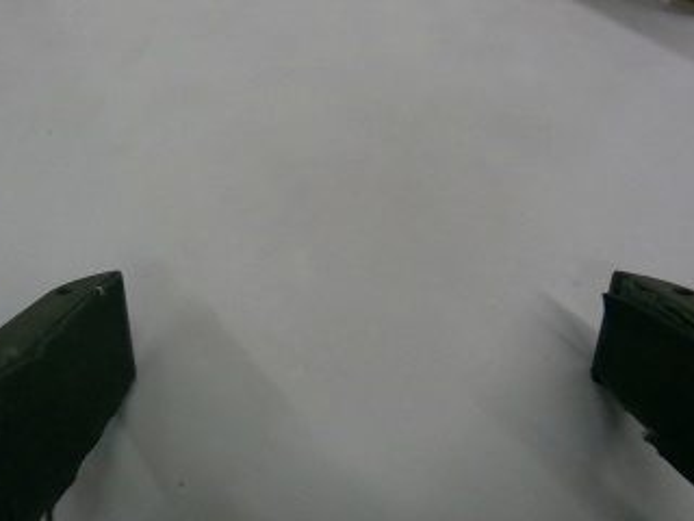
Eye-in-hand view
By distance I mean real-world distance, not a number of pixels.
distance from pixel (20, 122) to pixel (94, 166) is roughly 2.7 cm
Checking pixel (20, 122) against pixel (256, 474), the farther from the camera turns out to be pixel (20, 122).
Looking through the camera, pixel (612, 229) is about 11.4 cm away.
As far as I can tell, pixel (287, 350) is 9.7 cm from the camera.
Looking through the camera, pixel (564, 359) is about 10.0 cm away.
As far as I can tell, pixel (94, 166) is 11.5 cm from the camera.
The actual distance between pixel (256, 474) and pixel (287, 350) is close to 2.4 cm.
